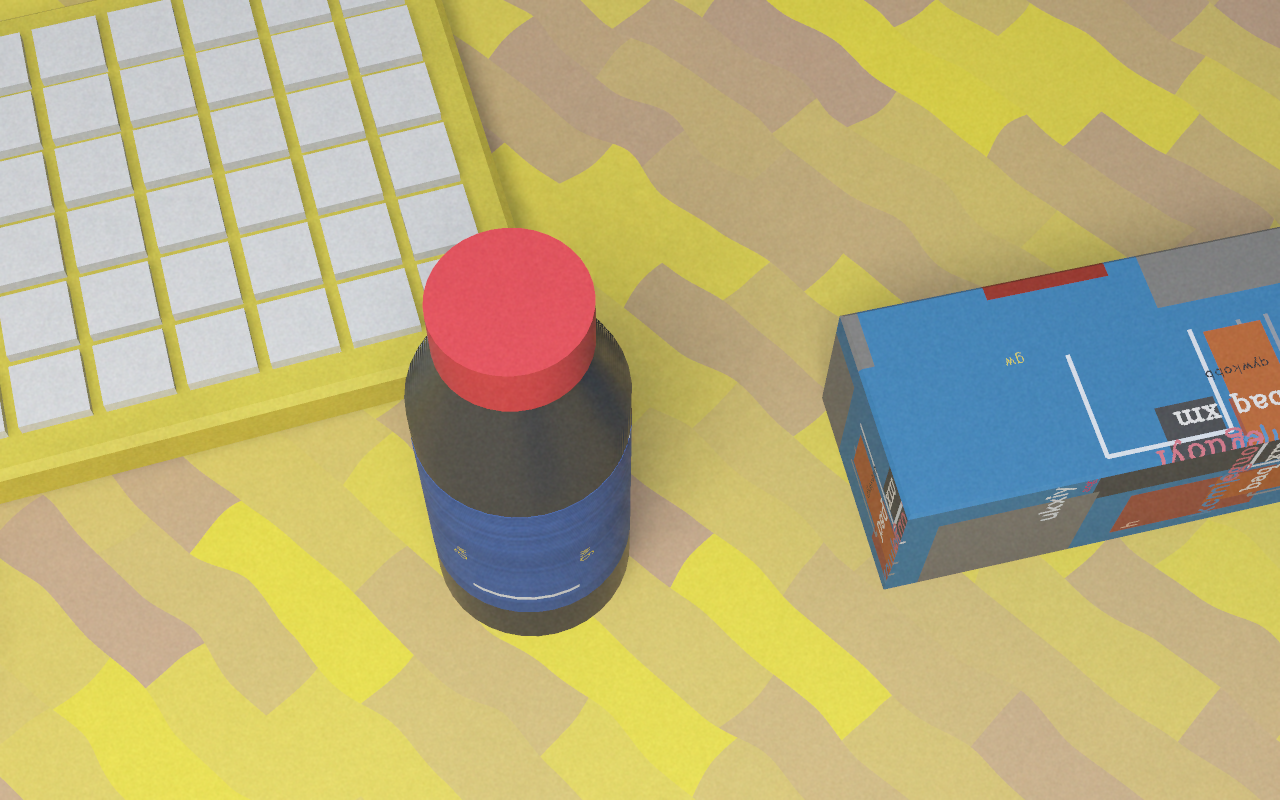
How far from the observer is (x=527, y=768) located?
0.388 m

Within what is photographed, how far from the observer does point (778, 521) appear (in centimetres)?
41.5

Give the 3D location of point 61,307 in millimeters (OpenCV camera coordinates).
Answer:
(-133, -21, 420)

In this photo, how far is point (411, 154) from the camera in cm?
44.1

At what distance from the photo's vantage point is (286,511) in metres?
0.415

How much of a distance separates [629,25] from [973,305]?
0.138 meters

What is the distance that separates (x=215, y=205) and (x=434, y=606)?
11.1cm

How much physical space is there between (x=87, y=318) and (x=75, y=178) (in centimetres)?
4.0

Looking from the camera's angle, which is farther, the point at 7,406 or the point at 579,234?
the point at 579,234

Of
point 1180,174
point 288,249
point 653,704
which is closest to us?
point 653,704

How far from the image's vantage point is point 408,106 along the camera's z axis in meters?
0.447

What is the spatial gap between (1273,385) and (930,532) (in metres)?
0.080

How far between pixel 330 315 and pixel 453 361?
0.117 metres

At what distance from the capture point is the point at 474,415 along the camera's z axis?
32.4 cm

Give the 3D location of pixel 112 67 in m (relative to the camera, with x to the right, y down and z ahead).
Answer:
(-0.132, -0.083, 0.455)

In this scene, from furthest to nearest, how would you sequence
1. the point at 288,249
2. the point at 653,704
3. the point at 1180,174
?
the point at 1180,174 → the point at 288,249 → the point at 653,704

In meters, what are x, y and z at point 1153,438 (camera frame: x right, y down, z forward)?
(0.108, 0.008, 0.381)

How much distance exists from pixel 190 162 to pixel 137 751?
0.141 m

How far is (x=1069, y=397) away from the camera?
15.19 inches

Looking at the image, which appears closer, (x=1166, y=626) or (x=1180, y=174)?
(x=1166, y=626)

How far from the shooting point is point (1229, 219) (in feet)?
1.493

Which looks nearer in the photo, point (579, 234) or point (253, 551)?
point (253, 551)

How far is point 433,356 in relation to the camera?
1.050 ft
